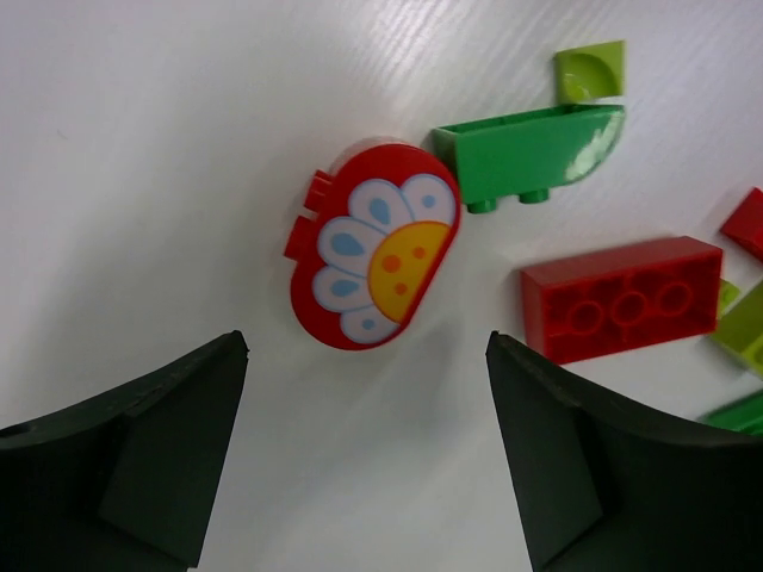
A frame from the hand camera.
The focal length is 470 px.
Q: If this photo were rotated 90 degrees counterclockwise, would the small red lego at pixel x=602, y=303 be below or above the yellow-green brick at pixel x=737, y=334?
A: below
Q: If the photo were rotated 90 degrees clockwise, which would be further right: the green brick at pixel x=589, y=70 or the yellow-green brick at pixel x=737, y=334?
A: the green brick
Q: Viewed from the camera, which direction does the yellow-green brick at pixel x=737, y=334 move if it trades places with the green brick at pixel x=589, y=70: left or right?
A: left
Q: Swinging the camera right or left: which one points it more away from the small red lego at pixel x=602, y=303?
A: left
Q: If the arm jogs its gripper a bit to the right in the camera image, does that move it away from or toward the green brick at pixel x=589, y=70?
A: toward
